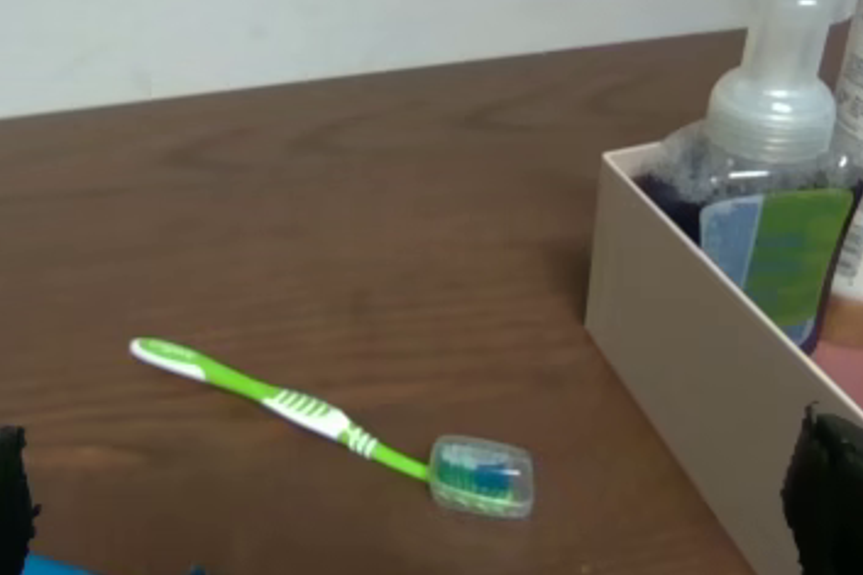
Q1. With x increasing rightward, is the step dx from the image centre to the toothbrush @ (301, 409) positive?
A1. no

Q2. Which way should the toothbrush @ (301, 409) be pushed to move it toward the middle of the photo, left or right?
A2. right

